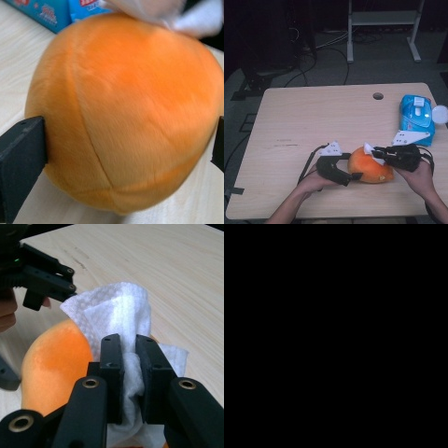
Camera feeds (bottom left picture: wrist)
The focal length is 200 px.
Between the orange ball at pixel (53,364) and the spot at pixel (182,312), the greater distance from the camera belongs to the spot at pixel (182,312).
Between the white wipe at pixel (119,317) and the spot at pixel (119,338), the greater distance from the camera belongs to the white wipe at pixel (119,317).
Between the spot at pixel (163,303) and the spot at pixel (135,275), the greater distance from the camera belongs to the spot at pixel (135,275).
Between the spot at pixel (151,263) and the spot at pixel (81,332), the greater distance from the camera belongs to the spot at pixel (151,263).
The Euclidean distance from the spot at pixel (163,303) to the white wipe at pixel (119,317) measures 208 millimeters.
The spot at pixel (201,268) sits 373 millimeters from the camera.
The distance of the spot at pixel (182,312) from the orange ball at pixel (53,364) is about 234 millimeters.
